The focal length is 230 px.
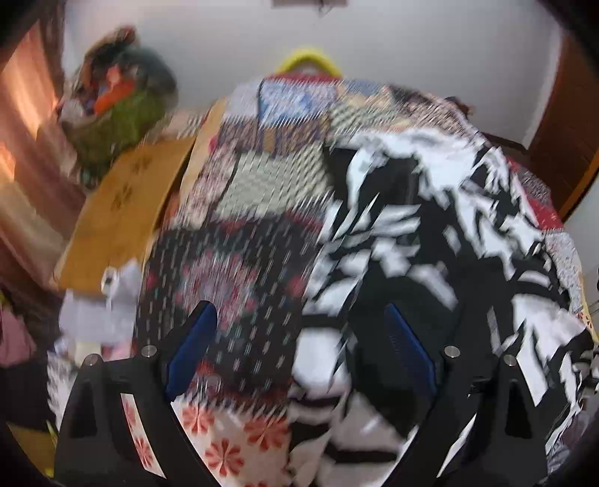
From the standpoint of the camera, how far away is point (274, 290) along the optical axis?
0.793ft

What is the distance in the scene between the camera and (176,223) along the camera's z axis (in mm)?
310

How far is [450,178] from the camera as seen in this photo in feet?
0.896

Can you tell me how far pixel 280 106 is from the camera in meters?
0.512

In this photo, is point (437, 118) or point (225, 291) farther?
point (437, 118)

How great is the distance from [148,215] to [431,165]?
1.762 feet

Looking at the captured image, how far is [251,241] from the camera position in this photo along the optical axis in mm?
288

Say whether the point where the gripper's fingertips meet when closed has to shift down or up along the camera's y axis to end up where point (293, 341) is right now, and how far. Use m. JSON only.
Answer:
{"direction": "down", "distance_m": 0.059}

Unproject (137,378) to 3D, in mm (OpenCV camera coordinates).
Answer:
(-52, 44, 50)

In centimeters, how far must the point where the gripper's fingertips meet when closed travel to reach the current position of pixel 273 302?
11.1

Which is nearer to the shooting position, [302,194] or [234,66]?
[302,194]

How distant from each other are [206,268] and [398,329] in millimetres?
230

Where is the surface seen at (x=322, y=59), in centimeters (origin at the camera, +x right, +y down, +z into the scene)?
(13.0, -105.8, 101.9)

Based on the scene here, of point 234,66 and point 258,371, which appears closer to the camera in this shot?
point 258,371

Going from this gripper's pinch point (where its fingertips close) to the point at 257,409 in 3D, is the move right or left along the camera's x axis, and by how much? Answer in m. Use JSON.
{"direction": "left", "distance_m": 0.037}

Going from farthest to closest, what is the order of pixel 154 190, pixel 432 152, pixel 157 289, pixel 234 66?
pixel 234 66
pixel 154 190
pixel 432 152
pixel 157 289

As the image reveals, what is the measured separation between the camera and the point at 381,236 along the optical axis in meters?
0.244

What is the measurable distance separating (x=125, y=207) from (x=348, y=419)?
58.3 cm

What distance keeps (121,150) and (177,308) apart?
1.313 m

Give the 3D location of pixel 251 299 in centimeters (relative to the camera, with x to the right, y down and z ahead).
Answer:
(-5.3, 6.2, 24.0)

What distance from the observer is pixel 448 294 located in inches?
6.74

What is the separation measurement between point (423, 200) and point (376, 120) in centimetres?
30.9

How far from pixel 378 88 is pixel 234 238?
62.3cm

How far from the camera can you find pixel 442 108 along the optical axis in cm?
51.7

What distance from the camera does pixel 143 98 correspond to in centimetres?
92.7

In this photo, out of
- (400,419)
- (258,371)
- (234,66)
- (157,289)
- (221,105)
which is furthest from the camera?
(234,66)

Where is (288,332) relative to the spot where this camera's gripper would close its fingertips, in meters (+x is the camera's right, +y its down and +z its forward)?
(-0.011, 0.052, 0.079)
